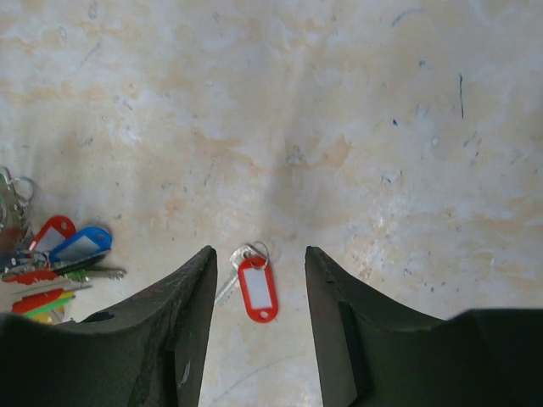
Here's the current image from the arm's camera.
the blue tag at (91, 241) span across = 18 millimetres.
the red tag at (257, 283) physical width = 22 millimetres.
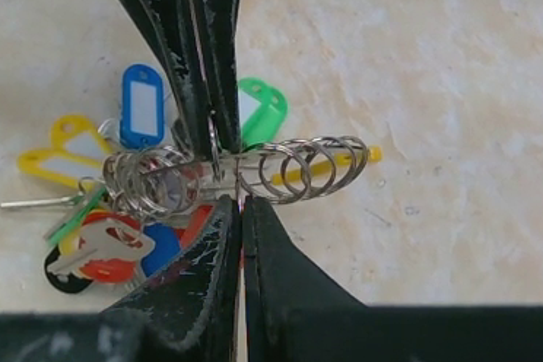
the yellow tag at (75, 135) span across = 19 millimetres.
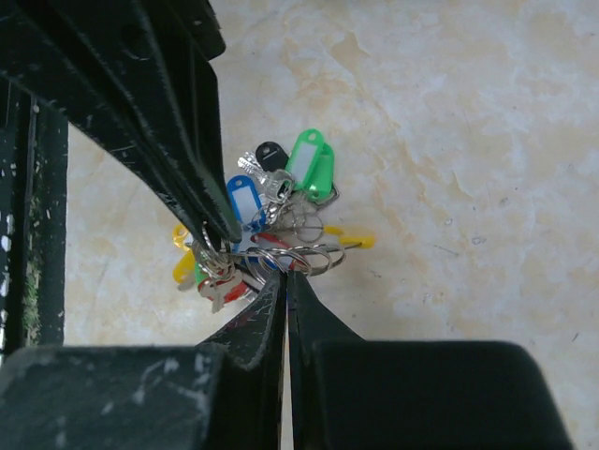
the green tag at (309, 145) span across = 21 millimetres.
